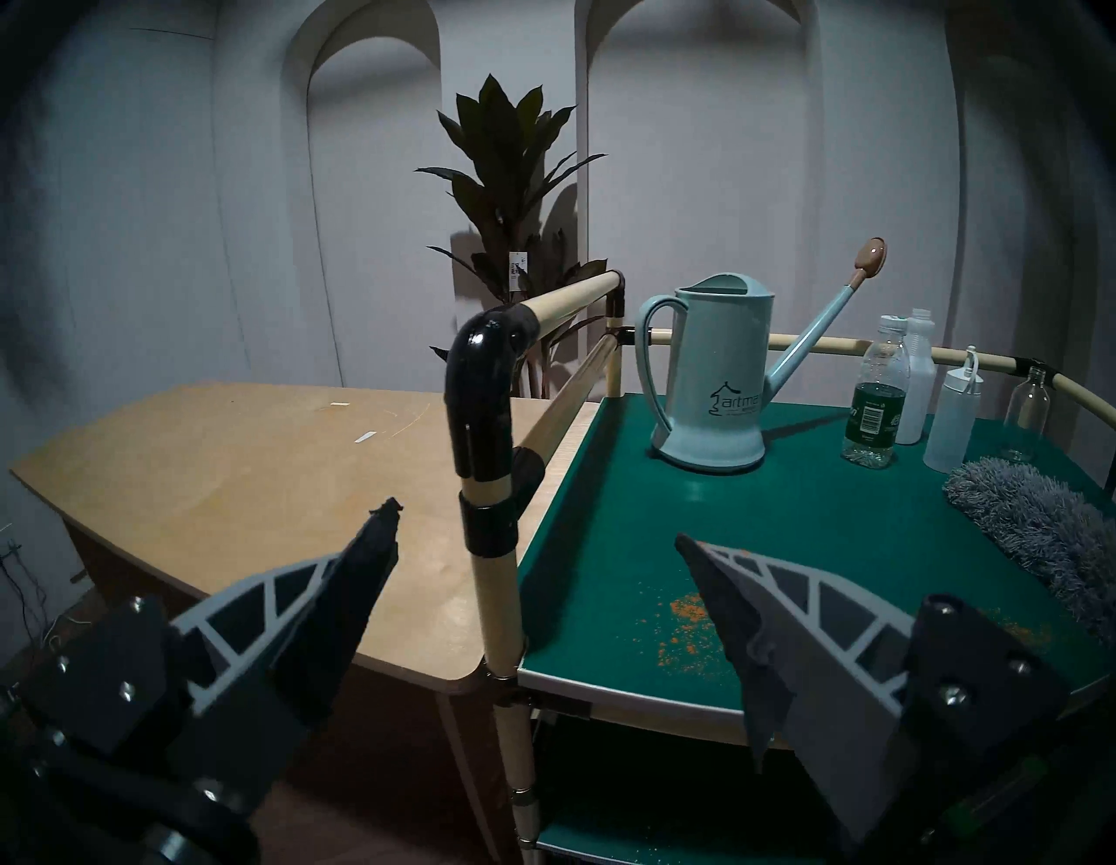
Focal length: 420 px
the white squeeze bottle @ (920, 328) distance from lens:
50.2 centimeters
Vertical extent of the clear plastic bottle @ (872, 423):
16.1 centimeters
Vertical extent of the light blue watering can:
21.0 centimeters
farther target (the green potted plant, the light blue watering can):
the green potted plant
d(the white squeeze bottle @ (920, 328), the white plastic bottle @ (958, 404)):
12.6 centimeters
